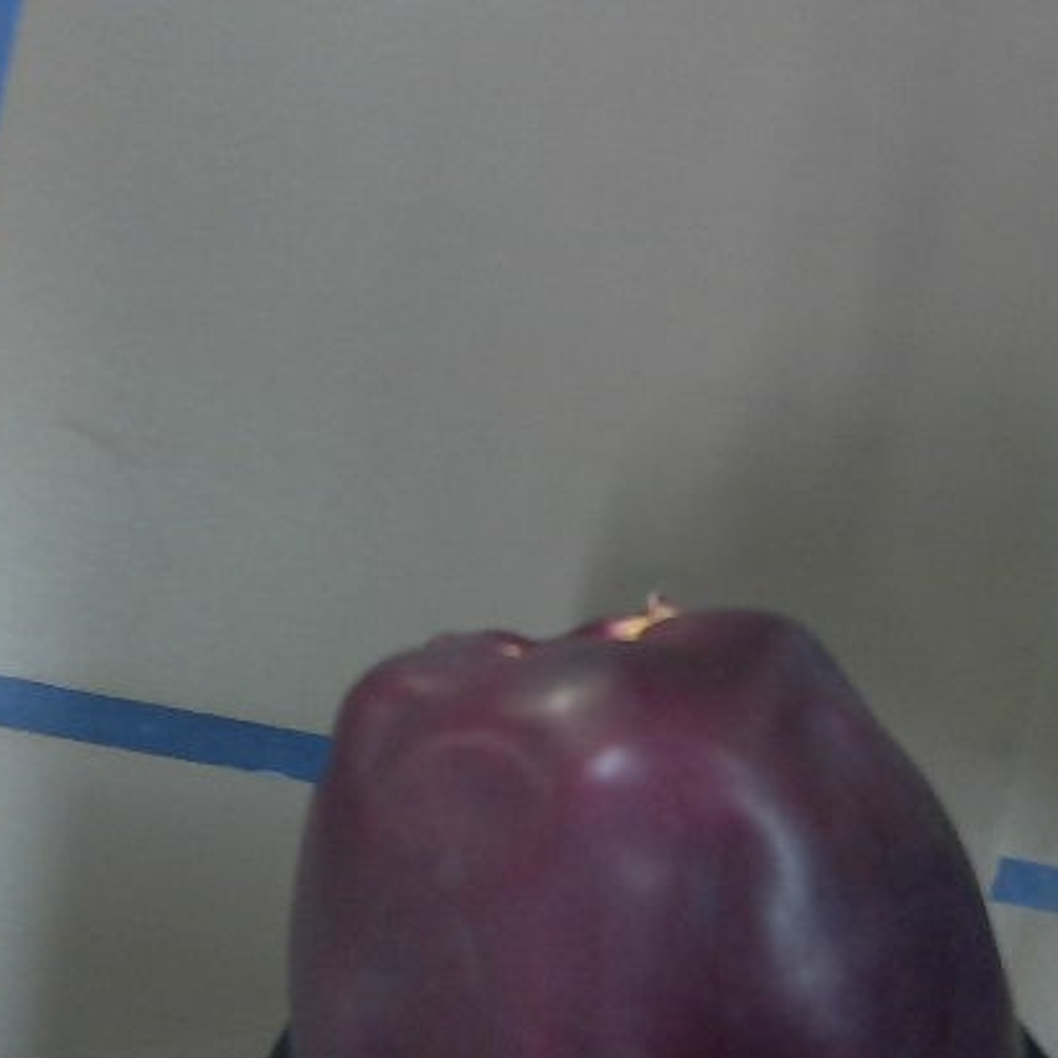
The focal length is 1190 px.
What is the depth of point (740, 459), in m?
0.248
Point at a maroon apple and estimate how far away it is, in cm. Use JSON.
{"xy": [649, 966], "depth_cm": 11.7}
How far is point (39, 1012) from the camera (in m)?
0.240
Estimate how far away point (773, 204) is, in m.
0.245
